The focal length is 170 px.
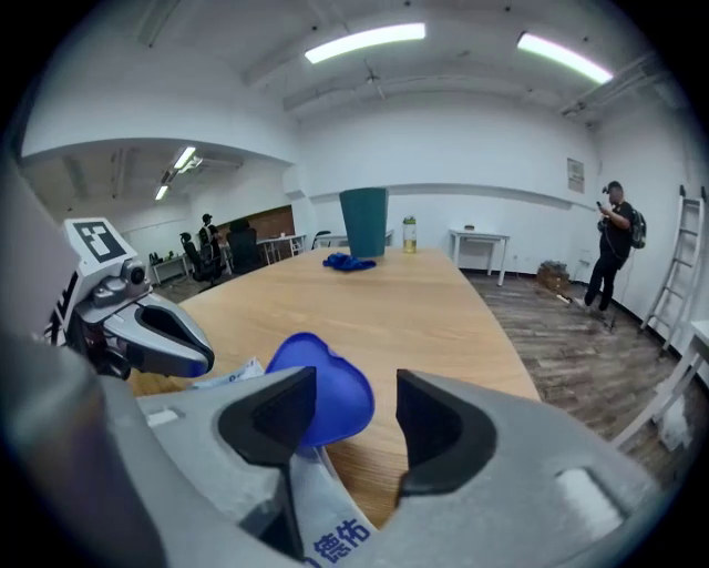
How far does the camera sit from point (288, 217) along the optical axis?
328.2 centimetres

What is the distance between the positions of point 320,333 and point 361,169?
299.7cm

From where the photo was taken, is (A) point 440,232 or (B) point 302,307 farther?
(A) point 440,232

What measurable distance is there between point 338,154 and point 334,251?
2.585 m

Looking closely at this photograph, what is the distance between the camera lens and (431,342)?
209 millimetres

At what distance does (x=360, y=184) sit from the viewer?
2576 millimetres

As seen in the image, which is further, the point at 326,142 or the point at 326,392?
the point at 326,142

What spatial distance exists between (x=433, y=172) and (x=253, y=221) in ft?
13.196

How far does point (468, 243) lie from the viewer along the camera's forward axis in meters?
2.325

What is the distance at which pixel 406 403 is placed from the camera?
89 millimetres

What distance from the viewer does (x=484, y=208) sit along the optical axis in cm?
209.7

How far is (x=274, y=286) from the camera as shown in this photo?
456 mm

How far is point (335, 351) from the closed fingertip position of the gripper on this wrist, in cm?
11.0

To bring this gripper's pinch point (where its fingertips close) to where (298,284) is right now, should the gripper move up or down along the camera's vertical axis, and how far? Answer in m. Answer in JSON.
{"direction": "up", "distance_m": 0.056}

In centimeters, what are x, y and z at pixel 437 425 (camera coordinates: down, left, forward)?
(6.6, -3.8, 6.1)

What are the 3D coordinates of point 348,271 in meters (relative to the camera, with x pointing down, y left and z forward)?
(-0.046, 0.027, 0.540)

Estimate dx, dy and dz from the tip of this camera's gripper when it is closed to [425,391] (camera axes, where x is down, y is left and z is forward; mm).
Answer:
(1, -42, -33)

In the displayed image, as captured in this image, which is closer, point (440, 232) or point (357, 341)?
point (357, 341)

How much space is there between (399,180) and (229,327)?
2873mm

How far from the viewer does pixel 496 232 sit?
7.037ft

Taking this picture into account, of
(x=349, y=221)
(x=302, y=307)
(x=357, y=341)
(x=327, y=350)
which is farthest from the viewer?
(x=349, y=221)

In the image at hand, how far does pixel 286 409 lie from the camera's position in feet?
0.222

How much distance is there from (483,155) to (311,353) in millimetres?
3217

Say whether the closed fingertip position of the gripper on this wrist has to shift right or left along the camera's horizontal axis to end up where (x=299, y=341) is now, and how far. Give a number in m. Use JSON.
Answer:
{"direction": "left", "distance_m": 0.047}

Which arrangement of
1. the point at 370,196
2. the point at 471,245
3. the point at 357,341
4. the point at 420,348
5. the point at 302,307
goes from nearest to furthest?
the point at 420,348, the point at 357,341, the point at 302,307, the point at 370,196, the point at 471,245

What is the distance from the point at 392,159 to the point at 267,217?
2925mm

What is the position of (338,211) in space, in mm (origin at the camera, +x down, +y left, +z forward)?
(-1371, 340, 2926)
